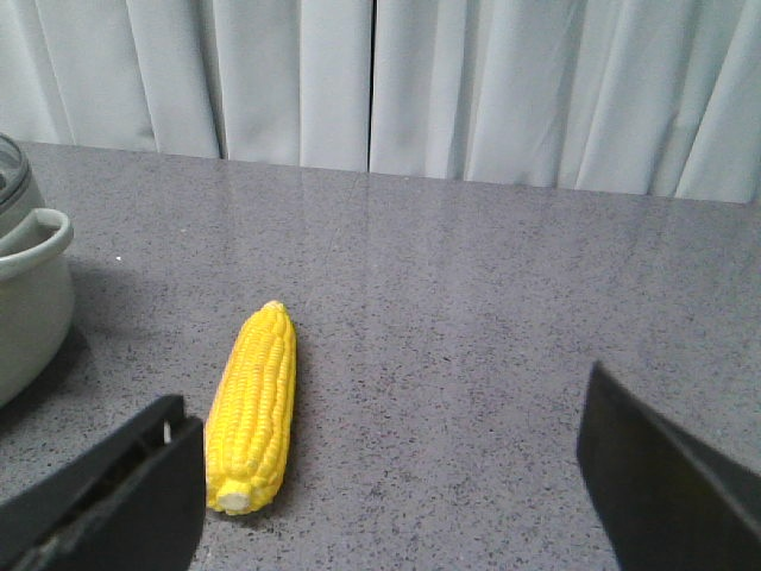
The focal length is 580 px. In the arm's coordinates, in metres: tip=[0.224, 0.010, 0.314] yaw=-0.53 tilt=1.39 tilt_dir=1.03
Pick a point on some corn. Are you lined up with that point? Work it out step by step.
Corn: pixel (252, 403)
Where the gripper would land if it went straight down: below the picture
Error right in the picture ~ -0.075 m
Error up in the picture ~ 0.171 m
Picture right, in the arm's axes = (cos(yaw), sin(yaw)) = (cos(-0.53), sin(-0.53)) = (0.863, -0.506)
Picture up, in the arm's axes = (-sin(yaw), cos(yaw)) = (0.506, 0.863)
Move = error right * picture right + error up * picture up = -0.075 * (0.863, -0.506) + 0.171 * (0.506, 0.863) = (0.022, 0.186) m
Target = tip + move = (0.224, 0.010) + (0.022, 0.186) = (0.246, 0.196) m
Distance to move = sqrt(0.022**2 + 0.186**2) = 0.187 m
Lined up (within 0.02 m)? 0.187 >= 0.02, so no
